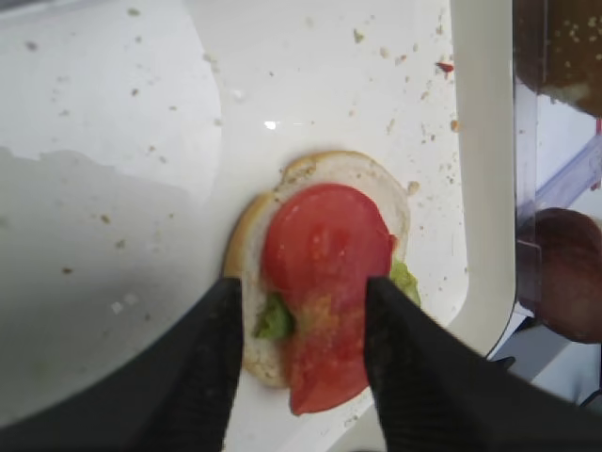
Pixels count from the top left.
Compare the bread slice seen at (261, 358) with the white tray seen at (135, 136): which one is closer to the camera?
white tray
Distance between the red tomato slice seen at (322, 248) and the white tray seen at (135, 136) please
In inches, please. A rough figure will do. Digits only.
3
